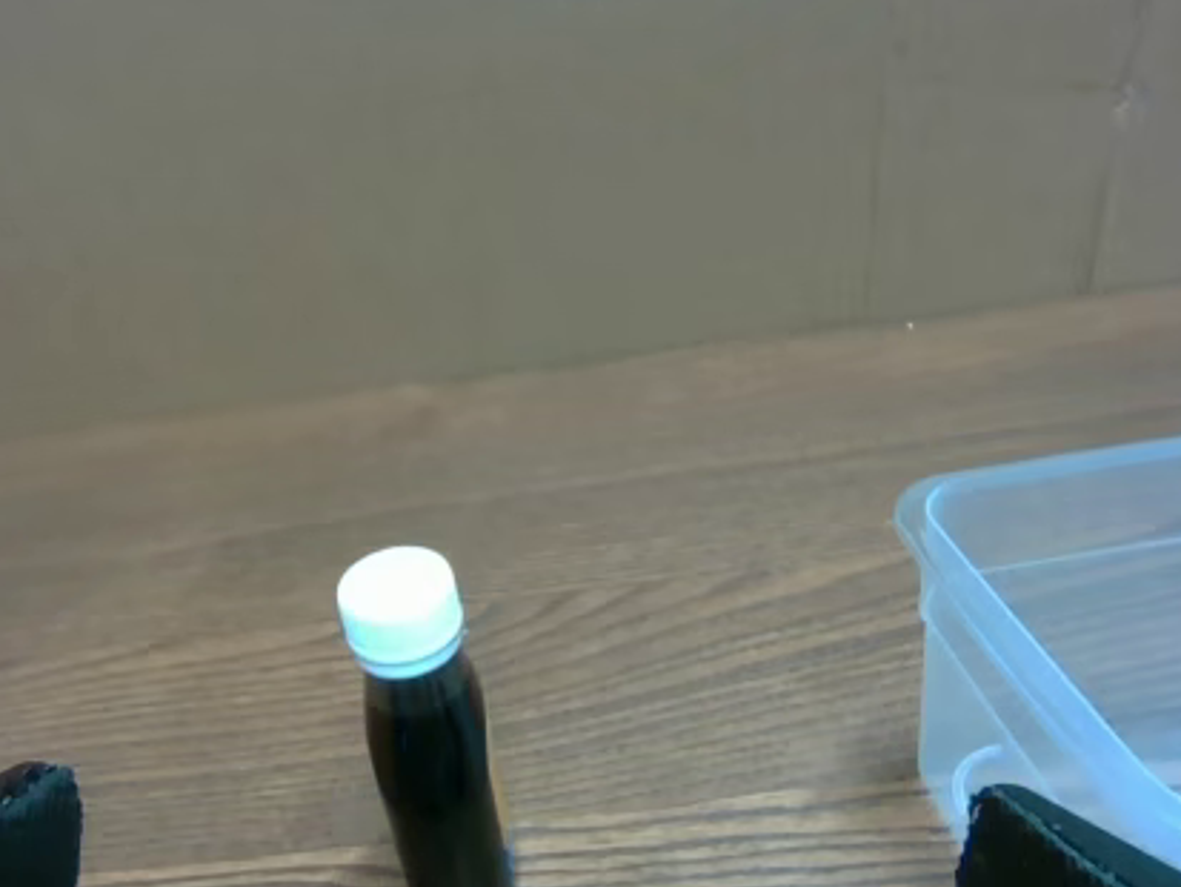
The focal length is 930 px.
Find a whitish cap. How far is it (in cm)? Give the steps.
Location: (396, 590)
Endpoints: (343, 628), (459, 595)
Size in the image = sqrt((459 - 343)^2 + (628 - 595)^2) = 121 px
Actual size: about 2.9 cm
Distance from the camera = focal length * actual size / size in the image = 930 * 2.9 / 121 = 22.3 cm
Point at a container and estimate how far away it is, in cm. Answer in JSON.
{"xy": [1179, 579], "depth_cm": 28.6}
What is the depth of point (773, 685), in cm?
33.9
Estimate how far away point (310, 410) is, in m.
0.610
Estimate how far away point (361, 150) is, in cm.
54.5
